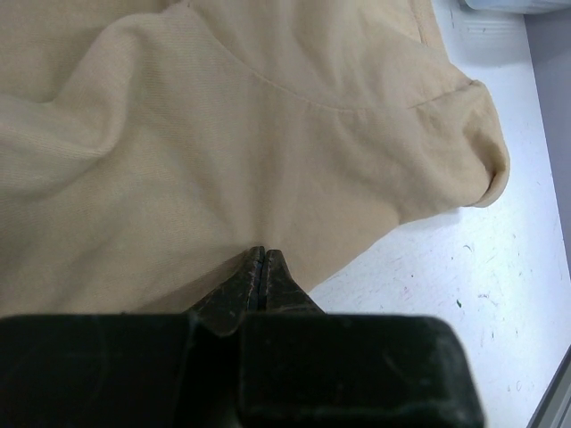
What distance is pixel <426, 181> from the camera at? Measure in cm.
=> ~18.8cm
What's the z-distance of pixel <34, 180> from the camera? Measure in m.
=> ~0.098m
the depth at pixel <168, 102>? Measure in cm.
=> ~12.5cm
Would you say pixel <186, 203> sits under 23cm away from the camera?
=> Yes
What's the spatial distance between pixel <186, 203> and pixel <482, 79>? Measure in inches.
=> ~12.1in
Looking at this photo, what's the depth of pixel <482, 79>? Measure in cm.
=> ~31.2cm
